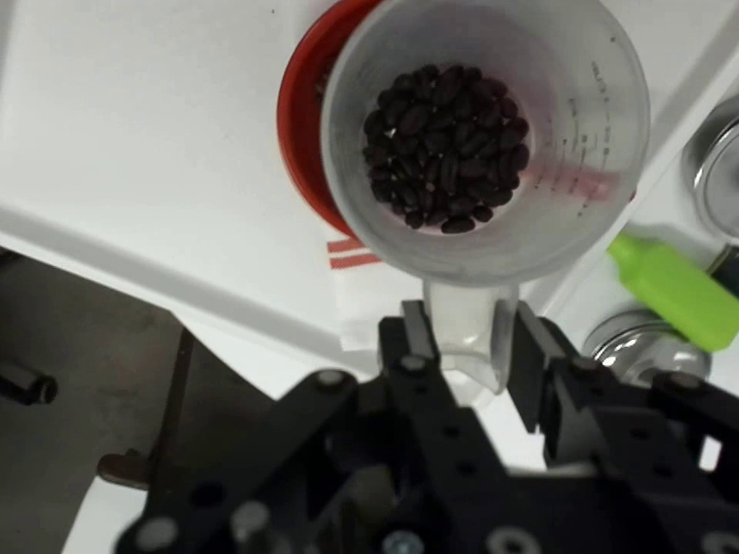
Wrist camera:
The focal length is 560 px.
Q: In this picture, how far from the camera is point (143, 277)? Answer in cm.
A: Depth: 43.7 cm.
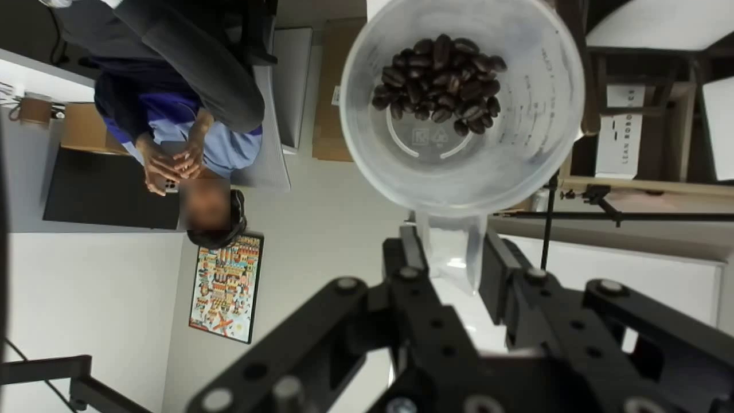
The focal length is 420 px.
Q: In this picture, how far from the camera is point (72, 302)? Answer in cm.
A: Depth: 232.0 cm.
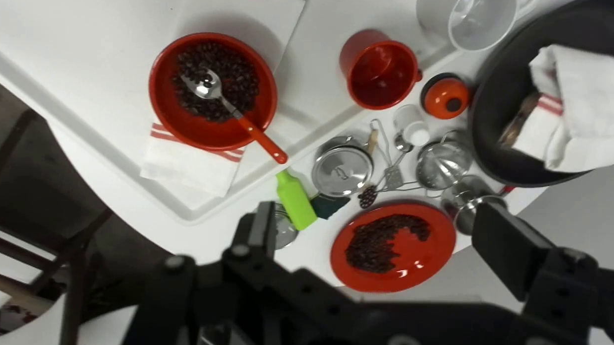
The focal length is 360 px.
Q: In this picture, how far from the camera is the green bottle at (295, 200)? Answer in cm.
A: Depth: 57.8 cm.
